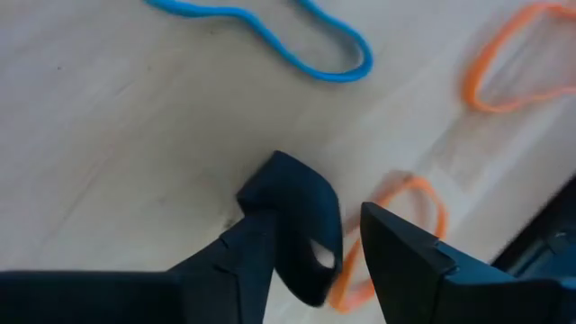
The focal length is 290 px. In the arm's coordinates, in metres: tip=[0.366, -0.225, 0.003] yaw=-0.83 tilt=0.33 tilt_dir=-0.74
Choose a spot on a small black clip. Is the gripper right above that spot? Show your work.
Small black clip: at (299, 220)
Spot straight below the gripper: (317, 215)
Offset right in the picture ~ -0.009 m
Offset up in the picture ~ 0.001 m
Picture right, in the arm's axes = (cos(yaw), sin(yaw)) = (cos(-0.83), sin(-0.83)) = (0.675, -0.738)
Picture up, in the arm's axes = (-sin(yaw), cos(yaw)) = (0.738, 0.675)
Move = offset right * picture right + offset up * picture up = -0.009 * (0.675, -0.738) + 0.001 * (0.738, 0.675) = (-0.005, 0.007) m
Target = tip + move = (0.366, -0.225) + (-0.005, 0.007) = (0.361, -0.218) m
Distance to move = sqrt((-0.005)**2 + 0.007**2) = 0.009 m
Lined up (within 0.02 m)? 0.009 < 0.02, so yes
